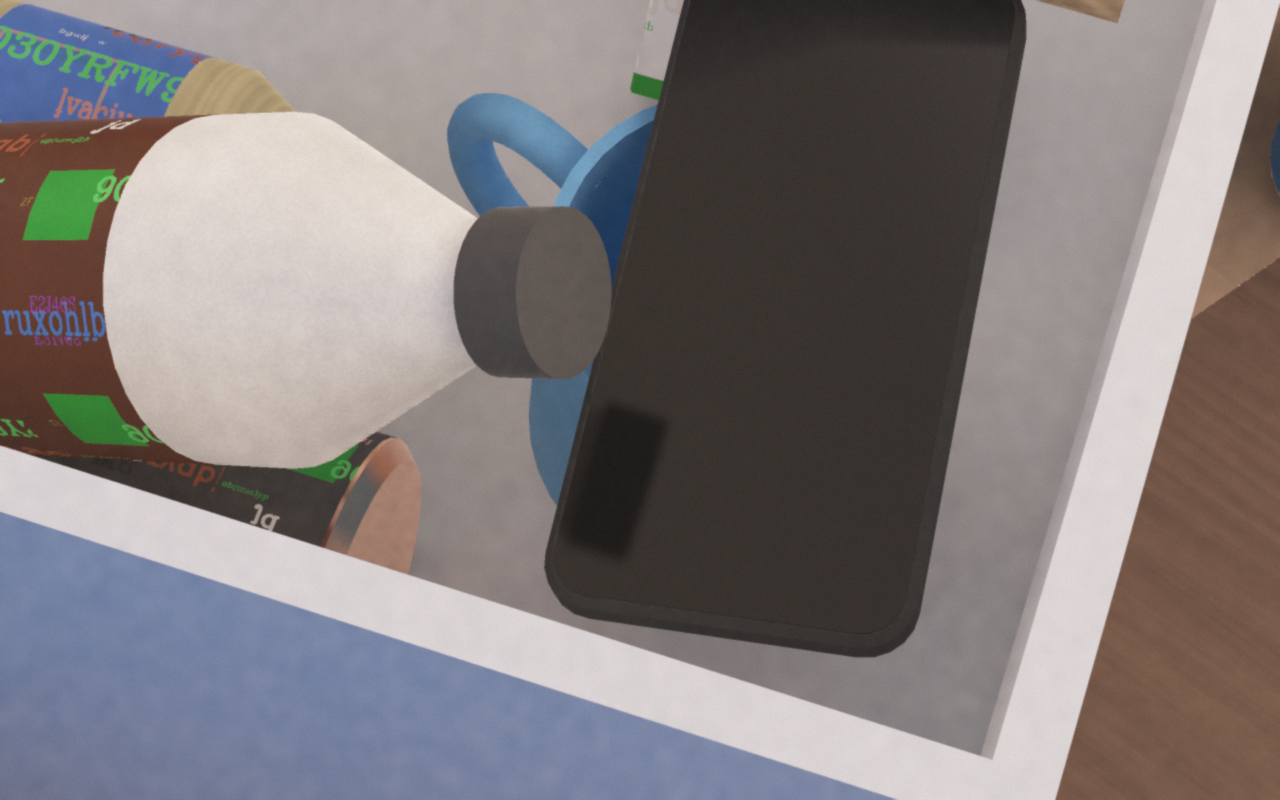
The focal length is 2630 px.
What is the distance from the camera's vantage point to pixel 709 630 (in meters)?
0.471

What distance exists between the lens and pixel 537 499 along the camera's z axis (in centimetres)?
64.4

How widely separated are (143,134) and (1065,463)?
264 millimetres

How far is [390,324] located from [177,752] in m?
0.101

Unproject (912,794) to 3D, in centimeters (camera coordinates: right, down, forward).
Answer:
(4.0, 5.8, 38.4)

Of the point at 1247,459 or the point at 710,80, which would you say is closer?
the point at 710,80

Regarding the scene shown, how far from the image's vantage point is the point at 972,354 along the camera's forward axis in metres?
0.661

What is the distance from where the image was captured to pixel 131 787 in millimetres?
535

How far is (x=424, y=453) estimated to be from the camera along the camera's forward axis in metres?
0.650

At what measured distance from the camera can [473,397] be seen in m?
0.657

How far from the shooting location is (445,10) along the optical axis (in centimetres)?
70.9

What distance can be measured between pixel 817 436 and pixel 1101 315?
0.205m

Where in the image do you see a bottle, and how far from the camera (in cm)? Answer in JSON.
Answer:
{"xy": [261, 289], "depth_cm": 45.6}

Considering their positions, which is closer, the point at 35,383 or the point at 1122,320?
the point at 1122,320

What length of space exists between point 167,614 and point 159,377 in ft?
0.191

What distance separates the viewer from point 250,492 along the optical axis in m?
0.564

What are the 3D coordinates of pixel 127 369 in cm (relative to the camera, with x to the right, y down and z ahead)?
(-9.2, -0.5, 46.9)

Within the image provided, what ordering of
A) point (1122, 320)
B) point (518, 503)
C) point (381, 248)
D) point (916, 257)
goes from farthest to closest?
point (518, 503)
point (916, 257)
point (381, 248)
point (1122, 320)
